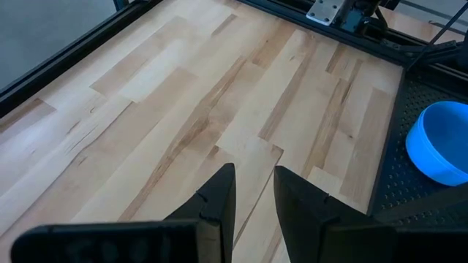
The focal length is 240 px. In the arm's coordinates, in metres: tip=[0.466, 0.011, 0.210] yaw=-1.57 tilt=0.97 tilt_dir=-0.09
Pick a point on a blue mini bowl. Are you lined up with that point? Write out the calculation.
Blue mini bowl: pixel (437, 135)
Going straight down, the gripper lands at: (223, 248)
Offset right in the image ~ 0.316 m
Offset up in the image ~ 0.157 m
Image right, in the arm's axes = (cos(yaw), sin(yaw)) = (cos(-1.57), sin(-1.57)) = (0.001, -1.000)
Image up, in the arm's axes = (-sin(yaw), cos(yaw)) = (1.000, 0.001)
Move = offset right * image right + offset up * image up = 0.316 * (0.001, -1.000) + 0.157 * (1.000, 0.001) = (0.157, -0.316) m
Goal = tip + move = (0.466, 0.011) + (0.157, -0.316) = (0.623, -0.305) m
Distance to move = sqrt(0.157**2 + (-0.316)**2) = 0.353 m
Lined up (within 0.02 m)? 0.353 >= 0.02, so no
